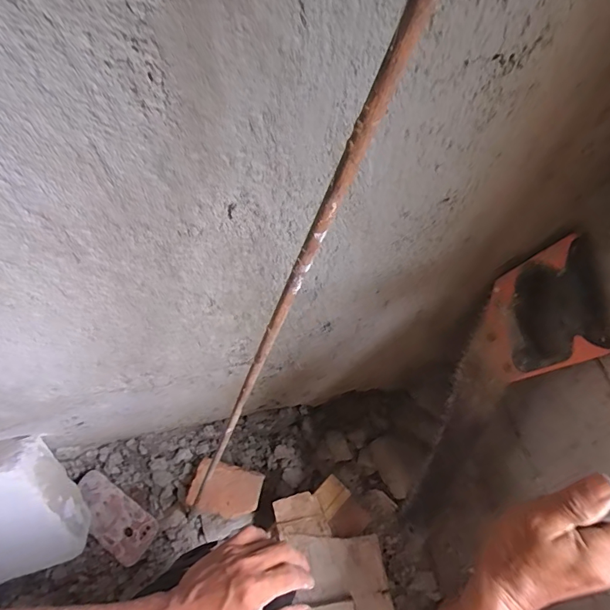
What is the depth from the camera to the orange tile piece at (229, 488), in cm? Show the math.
Opposite edges: (191, 482), (258, 501)
True size across the line of sight ≈ 11.4 cm
Apparent size = √((258 - 191)² + (501 - 482)²) = 70 px
Focal length ≈ 420 px
Depth = focal length × true size / apparent size = 420 × 11.4 / 70 = 68.4 cm
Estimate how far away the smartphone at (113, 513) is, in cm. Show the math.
Opposite edges: (77, 484), (149, 545)
True size across the line of sight ≈ 15.7 cm
Apparent size = √((149 - 77)² + (545 - 484)²) = 94 px
Depth = focal length × true size / apparent size = 420 × 15.7 / 94 = 70.1 cm
